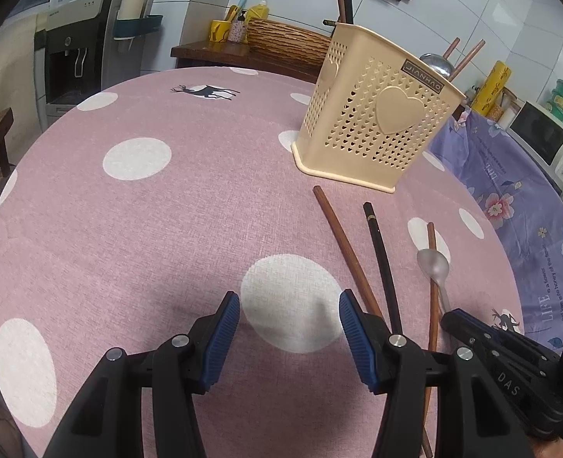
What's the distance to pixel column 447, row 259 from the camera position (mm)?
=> 226
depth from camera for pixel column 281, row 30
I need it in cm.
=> 55.5
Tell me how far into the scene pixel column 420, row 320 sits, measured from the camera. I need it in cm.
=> 16.0
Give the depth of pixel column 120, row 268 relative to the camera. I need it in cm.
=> 12.0
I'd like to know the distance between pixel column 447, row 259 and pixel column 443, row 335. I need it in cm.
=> 10.5
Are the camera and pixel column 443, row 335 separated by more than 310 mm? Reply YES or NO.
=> NO
